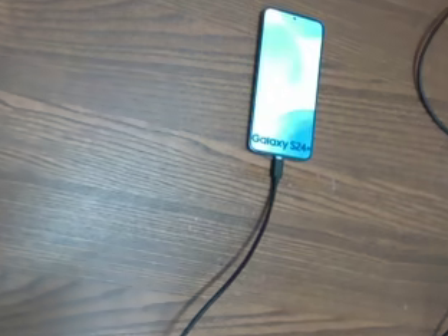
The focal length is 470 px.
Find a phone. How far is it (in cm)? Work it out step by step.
Position in the image: (285, 96)
Opposite edges: (279, 155), (293, 13)
Apparent size = √((293 − 279)² + (155 − 13)²) = 143 px
Real size ≈ 15.4 cm
Depth = focal length × real size / apparent size = 470 × 15.4 / 143 = 50.6 cm
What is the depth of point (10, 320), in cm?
42.1
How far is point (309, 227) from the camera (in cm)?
51.6
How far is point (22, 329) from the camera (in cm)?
42.4
